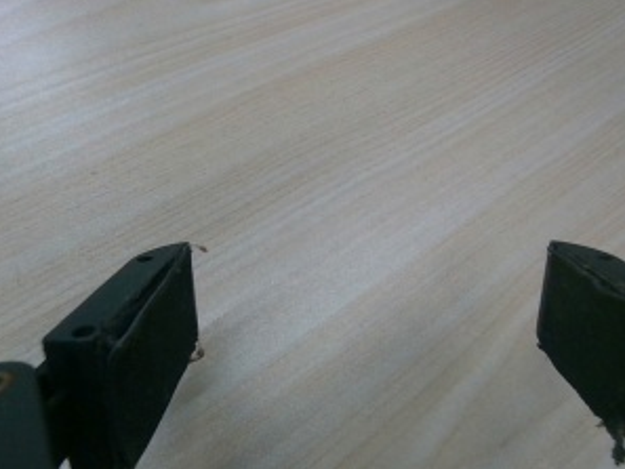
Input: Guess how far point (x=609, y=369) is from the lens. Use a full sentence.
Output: The z-distance from the camera to point (x=609, y=369) is 7.0 cm.
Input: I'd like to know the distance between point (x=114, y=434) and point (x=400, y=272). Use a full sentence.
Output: Between point (x=114, y=434) and point (x=400, y=272), the distance is 8.4 cm.
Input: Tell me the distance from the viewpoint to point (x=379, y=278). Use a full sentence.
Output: Point (x=379, y=278) lies at roughly 12.6 cm from the camera.
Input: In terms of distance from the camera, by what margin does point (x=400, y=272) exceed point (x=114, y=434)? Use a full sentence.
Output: Behind point (x=114, y=434), at a greater camera distance, sits point (x=400, y=272), by 6.3 cm.
